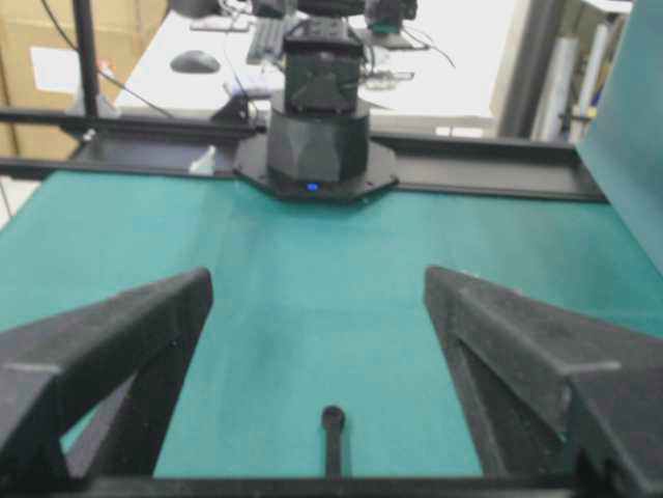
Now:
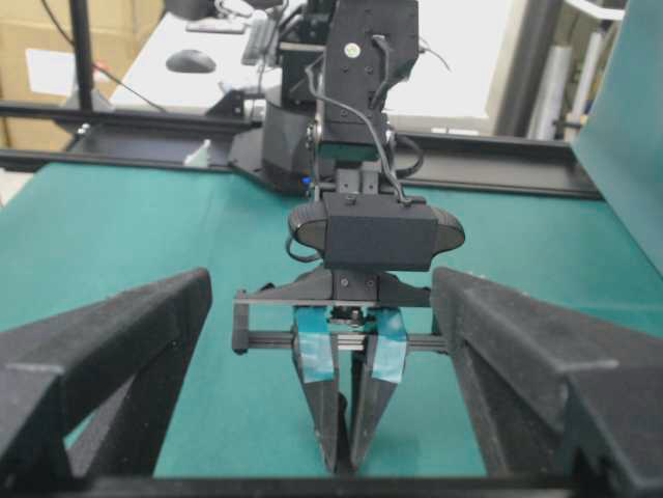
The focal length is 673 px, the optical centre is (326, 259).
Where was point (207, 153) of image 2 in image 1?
[213, 159]
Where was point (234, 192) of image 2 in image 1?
[240, 200]
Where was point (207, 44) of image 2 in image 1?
[211, 43]
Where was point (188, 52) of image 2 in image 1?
[192, 53]
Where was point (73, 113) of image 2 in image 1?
[79, 119]
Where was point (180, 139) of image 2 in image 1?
[186, 145]
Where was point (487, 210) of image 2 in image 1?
[491, 214]
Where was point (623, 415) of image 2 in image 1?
on the gripper
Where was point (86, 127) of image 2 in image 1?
[92, 133]
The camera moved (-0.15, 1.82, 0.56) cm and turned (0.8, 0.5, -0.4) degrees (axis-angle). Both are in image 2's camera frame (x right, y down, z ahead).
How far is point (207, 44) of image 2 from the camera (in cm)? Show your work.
In image 1: (211, 43)
Lens distortion: small
With the camera's turn undone = (211, 43) rotated by (-0.8, -0.5, 0.4) degrees = (207, 52)
Shift in y = 52 - 44 = 8 px, too small to triangulate
Depth ~ 151.2 cm
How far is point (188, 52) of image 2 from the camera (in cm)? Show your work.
In image 1: (192, 53)
Lens distortion: small
With the camera's turn undone = (192, 53) rotated by (-0.8, -0.5, 0.4) degrees = (188, 62)
Shift in y = 62 - 52 = 10 px
Pixels from centre = 62 - 259 = -197 px
Depth = (focal length * move down - pixels from centre * move ahead) / shift = (673 * 1.82 - (-197) * 0.56) / 10 = (1224.86 - (-110.32)) / 10 = 1335.18 / 10 = 133.5 cm
